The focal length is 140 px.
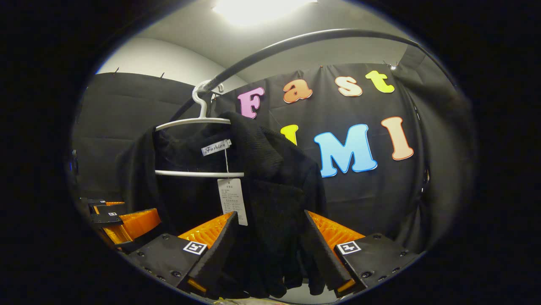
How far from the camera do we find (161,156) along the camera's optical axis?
0.183 meters

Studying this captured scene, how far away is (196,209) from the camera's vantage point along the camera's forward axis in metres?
0.195

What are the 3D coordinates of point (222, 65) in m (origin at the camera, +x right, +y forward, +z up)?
(-0.885, 1.821, 1.863)

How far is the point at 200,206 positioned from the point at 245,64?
27.2 cm

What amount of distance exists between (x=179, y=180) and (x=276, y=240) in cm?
18.5

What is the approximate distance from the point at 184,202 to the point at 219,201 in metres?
0.064

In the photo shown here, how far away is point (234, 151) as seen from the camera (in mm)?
210

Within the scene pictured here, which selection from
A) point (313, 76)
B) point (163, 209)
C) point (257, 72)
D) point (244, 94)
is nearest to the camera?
point (163, 209)

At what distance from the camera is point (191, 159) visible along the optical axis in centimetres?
20.5

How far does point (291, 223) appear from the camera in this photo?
5.93 inches

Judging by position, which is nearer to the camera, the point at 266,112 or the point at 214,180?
the point at 214,180

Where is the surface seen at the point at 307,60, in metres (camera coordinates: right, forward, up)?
(0.643, 1.807, 1.944)

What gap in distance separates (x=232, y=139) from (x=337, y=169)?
0.711m

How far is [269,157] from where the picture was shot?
0.163 metres

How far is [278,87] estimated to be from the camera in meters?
1.019

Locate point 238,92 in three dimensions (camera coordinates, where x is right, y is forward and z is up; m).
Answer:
(-0.322, 1.178, 0.699)

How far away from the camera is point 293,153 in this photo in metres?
0.188

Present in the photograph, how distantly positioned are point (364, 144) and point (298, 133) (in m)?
0.442

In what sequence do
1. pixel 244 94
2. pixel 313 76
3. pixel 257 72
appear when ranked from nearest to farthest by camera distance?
1. pixel 313 76
2. pixel 244 94
3. pixel 257 72

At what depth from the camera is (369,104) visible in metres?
0.675

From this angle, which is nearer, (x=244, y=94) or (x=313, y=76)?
(x=313, y=76)

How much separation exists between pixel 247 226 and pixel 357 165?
0.745 m
